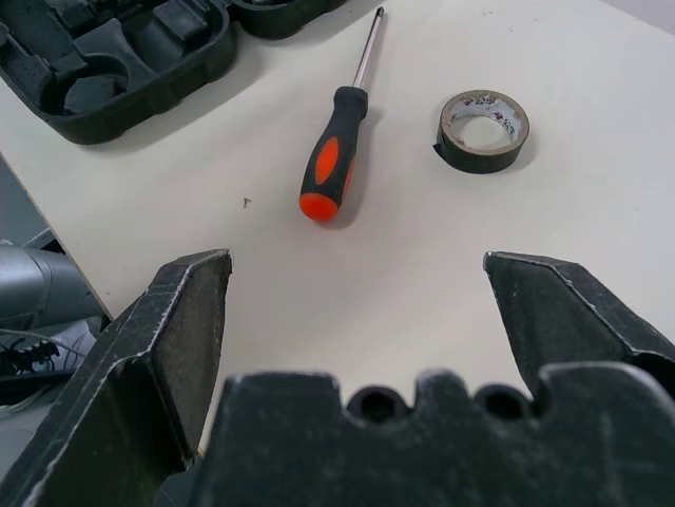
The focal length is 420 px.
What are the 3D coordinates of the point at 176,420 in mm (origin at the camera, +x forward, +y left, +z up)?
(64, 24, -26)

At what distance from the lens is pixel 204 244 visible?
24.5 centimetres

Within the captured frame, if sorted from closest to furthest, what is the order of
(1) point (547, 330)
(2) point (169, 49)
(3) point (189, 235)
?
(1) point (547, 330) < (3) point (189, 235) < (2) point (169, 49)

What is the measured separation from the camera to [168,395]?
0.203 ft

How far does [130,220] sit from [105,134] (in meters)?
0.07

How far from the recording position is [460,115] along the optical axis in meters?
0.27

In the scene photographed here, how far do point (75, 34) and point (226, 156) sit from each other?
0.16m

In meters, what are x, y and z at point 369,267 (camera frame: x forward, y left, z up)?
(0.231, -0.020, -0.009)

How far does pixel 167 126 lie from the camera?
28.5 cm

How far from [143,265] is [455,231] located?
0.18m

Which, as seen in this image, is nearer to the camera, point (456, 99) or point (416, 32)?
point (456, 99)

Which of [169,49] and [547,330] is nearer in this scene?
[547,330]

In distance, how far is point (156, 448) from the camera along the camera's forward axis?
6.3 centimetres

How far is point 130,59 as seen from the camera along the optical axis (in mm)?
289

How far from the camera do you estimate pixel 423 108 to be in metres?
0.28

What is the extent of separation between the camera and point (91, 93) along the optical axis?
0.28m

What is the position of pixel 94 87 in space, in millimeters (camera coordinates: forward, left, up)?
(284, 164, 113)

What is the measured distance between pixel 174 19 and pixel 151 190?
141mm

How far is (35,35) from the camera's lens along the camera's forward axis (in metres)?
0.32

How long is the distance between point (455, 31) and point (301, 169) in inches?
6.42

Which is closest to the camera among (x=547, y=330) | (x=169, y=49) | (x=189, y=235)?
(x=547, y=330)

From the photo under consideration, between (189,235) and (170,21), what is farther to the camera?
(170,21)

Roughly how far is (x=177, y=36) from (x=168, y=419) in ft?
1.03
